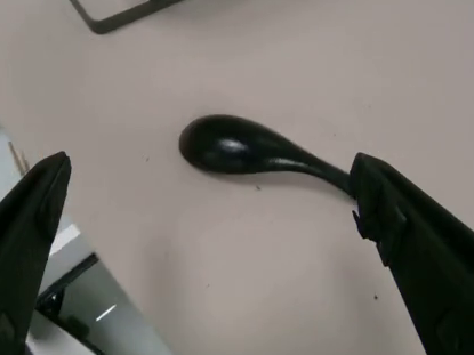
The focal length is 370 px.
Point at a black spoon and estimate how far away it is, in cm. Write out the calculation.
Position in the image: (264, 156)
Endpoints: (179, 137), (322, 160)
Size in the image = sqrt((322 - 179)^2 + (160 - 137)^2) = 145 px
True size: about 8.8 cm
Depth = focal length * true size / size in the image = 370 * 8.8 / 145 = 22.5 cm
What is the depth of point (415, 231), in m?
0.090
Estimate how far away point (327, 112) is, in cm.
26.3
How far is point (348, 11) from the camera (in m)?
0.304
